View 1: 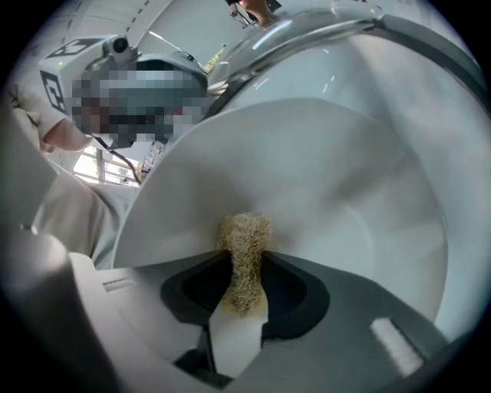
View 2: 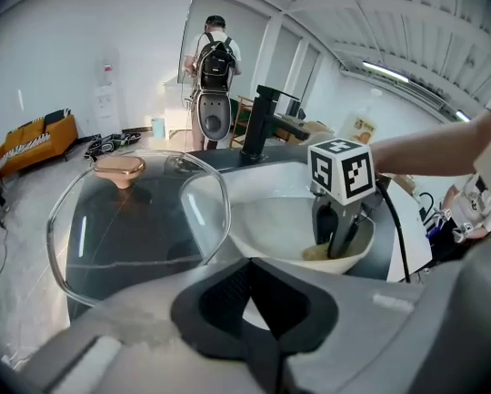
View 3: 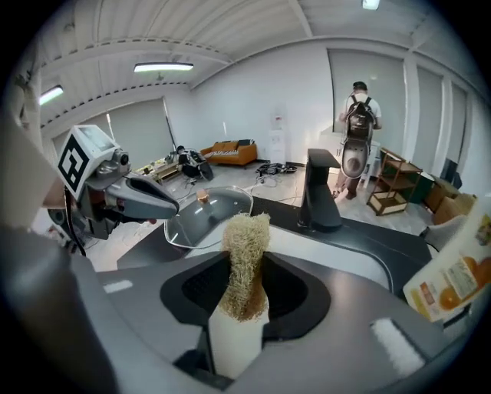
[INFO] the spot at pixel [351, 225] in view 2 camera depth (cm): 17.6
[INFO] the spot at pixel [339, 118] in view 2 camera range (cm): 348.4
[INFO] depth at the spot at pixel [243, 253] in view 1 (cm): 8.4
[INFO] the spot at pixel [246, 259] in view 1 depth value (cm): 8.4
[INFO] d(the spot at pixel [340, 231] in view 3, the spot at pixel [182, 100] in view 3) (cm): 476.9
